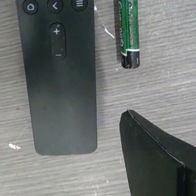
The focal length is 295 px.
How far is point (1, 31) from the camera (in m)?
0.162
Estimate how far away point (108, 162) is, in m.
0.199
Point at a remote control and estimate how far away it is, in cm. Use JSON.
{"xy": [59, 41], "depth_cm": 15.0}
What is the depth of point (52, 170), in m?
0.202
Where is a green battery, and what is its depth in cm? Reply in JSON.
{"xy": [128, 27], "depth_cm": 15.1}
